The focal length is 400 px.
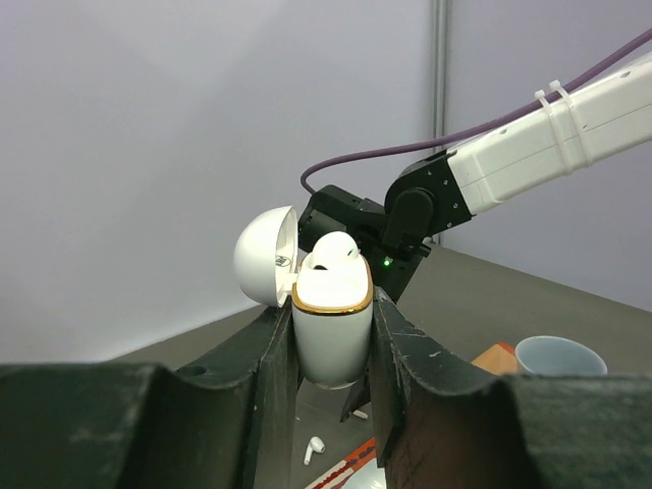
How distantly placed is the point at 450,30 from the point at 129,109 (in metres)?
0.717

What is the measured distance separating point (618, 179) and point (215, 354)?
0.829 meters

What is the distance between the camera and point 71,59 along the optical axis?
0.537 m

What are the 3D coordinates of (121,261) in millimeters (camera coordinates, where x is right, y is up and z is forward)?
(-340, -26, 642)

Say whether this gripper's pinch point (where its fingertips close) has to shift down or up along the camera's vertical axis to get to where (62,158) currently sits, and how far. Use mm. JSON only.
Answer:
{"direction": "up", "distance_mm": 143}

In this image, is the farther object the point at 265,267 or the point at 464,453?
the point at 265,267

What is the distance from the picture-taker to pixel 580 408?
3.2 centimetres

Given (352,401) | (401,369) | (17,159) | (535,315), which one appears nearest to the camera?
(401,369)

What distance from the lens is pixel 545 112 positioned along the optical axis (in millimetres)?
292

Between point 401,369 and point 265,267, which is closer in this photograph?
point 401,369

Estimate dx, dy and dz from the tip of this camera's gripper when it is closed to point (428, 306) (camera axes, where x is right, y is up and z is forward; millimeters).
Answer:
(179, -93, 586)

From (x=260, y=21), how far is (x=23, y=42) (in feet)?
1.127

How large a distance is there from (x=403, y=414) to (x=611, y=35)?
843 mm

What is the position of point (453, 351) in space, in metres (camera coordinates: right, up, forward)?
(0.186, -0.162, 0.601)

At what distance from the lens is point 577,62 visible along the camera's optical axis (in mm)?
710

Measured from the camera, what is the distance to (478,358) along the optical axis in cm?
54.2

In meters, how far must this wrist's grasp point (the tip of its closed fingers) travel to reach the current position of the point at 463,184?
0.214

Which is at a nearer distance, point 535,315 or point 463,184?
point 463,184

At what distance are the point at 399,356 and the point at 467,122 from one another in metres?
0.947

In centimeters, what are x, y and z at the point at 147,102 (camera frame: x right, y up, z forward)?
(-28.2, 21.9, 60.5)

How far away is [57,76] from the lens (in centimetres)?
53.3

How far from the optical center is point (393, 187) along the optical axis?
345mm

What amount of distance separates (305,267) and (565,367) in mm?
440

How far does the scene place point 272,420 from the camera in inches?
3.01

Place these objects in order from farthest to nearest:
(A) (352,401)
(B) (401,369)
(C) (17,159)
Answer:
(C) (17,159)
(A) (352,401)
(B) (401,369)

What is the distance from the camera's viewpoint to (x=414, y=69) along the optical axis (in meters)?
0.909

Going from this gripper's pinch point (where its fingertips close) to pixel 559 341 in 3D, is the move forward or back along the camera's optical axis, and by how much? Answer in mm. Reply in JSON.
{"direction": "forward", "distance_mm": 301}
